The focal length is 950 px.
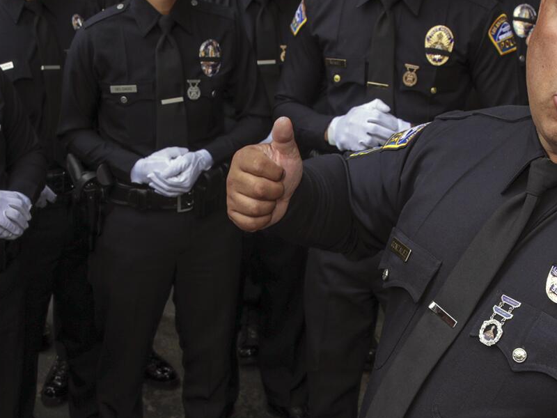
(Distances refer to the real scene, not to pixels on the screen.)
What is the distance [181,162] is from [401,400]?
1.95 m

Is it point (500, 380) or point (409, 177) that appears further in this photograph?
point (409, 177)

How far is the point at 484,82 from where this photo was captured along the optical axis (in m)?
4.13

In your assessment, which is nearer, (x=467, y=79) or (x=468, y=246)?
(x=468, y=246)

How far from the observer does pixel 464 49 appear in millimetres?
4071

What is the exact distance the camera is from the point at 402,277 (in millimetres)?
2128

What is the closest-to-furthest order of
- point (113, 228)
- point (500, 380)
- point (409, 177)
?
point (500, 380)
point (409, 177)
point (113, 228)

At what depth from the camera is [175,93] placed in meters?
4.13

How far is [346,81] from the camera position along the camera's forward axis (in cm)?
417

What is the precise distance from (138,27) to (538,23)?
95.4 inches

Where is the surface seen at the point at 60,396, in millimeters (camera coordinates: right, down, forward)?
(-1173, 1007, 5066)

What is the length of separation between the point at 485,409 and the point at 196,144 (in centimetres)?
254

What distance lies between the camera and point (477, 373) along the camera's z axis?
1.93 metres

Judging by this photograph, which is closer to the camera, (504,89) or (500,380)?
(500,380)

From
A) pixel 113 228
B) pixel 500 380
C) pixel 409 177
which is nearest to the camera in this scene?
pixel 500 380

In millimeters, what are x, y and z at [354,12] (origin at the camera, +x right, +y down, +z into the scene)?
(329, -854, 4162)

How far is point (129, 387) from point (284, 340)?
105cm

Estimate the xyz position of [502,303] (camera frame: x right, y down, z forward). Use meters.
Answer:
(0.44, 0.19, 1.93)

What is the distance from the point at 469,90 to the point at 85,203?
1735mm

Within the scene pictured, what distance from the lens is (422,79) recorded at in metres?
4.07

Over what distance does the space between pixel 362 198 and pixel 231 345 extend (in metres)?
2.10

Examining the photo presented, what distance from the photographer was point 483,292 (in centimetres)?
195

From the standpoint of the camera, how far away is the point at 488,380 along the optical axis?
1.91 meters
